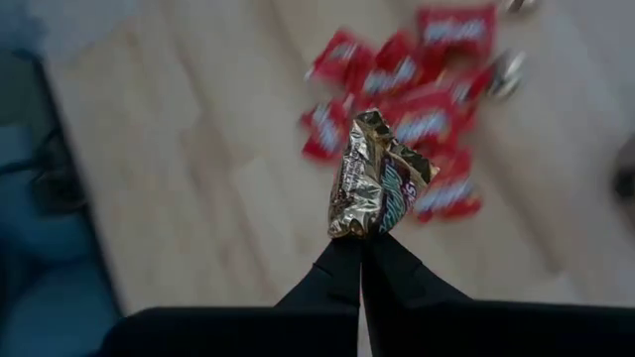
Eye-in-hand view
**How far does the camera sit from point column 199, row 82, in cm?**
39.8

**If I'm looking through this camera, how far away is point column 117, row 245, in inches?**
16.2

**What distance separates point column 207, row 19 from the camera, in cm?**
40.1

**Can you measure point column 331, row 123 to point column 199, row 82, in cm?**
18.1

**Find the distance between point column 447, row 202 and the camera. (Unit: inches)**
12.2

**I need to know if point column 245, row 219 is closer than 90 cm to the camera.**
yes

